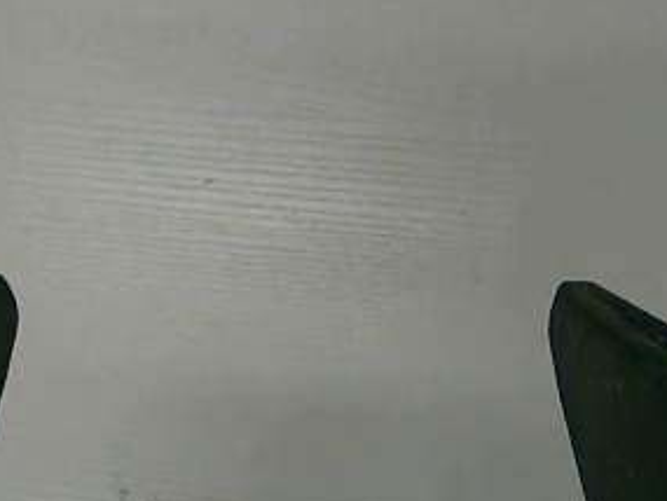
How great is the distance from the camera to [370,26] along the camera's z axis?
37.0cm

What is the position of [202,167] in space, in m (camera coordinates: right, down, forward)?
(-0.052, -0.033, 0.363)

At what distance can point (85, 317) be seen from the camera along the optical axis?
356 millimetres

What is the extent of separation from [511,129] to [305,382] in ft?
0.43

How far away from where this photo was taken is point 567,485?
0.36m

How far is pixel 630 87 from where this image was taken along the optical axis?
1.223 ft

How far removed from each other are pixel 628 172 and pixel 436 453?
0.14 meters

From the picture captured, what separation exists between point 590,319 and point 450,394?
0.23 metres

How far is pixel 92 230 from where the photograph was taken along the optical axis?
359 millimetres

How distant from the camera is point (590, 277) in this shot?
1.201ft

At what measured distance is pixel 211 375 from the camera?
1.171 ft

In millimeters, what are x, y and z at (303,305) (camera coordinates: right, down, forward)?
(-12, 21, 360)

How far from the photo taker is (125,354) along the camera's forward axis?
1.168 ft

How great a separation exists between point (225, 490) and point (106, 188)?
12.6cm

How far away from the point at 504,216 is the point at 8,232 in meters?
0.20

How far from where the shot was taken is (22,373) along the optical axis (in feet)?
1.16

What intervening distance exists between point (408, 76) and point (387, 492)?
6.45 inches

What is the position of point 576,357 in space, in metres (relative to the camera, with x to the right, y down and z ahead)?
(0.036, 0.016, 0.139)
